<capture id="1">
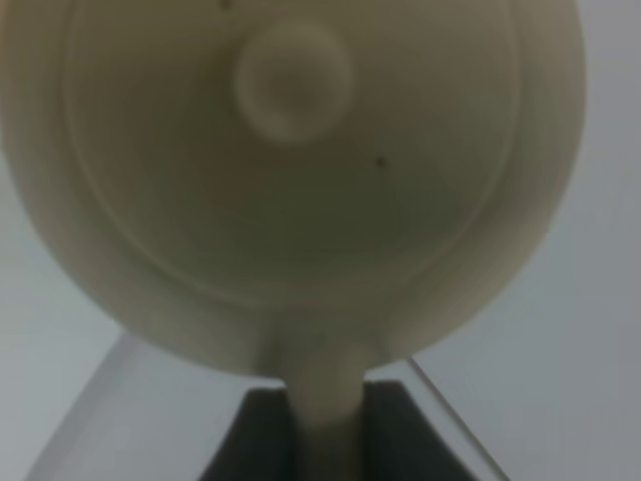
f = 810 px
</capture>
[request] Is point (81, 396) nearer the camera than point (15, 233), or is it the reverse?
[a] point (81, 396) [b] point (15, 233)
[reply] [b] point (15, 233)
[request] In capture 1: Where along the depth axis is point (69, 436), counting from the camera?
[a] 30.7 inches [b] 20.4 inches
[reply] [b] 20.4 inches
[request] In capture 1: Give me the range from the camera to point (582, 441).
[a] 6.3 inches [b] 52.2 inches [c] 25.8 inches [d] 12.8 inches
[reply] [d] 12.8 inches
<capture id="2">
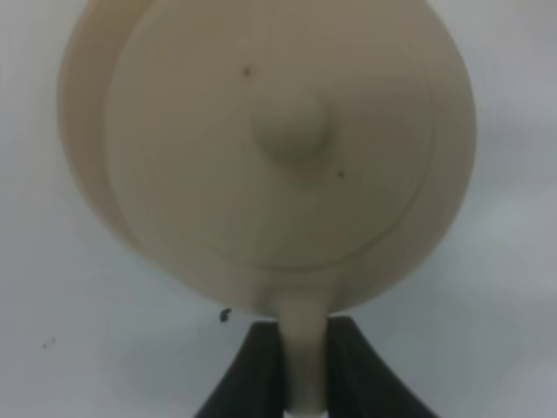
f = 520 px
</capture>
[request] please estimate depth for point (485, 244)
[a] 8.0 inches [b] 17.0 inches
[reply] [a] 8.0 inches
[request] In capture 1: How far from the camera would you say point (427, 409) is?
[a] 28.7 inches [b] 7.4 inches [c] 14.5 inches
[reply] [c] 14.5 inches
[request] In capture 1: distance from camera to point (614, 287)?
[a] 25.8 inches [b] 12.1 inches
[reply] [b] 12.1 inches
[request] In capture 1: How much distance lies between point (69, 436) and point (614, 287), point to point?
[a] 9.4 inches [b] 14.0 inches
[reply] [b] 14.0 inches
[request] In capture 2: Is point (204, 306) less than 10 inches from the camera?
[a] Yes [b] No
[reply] [a] Yes
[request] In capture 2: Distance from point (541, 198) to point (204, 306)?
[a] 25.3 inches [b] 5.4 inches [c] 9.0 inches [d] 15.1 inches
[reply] [b] 5.4 inches
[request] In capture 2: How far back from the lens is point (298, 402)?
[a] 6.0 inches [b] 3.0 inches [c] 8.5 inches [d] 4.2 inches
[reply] [d] 4.2 inches
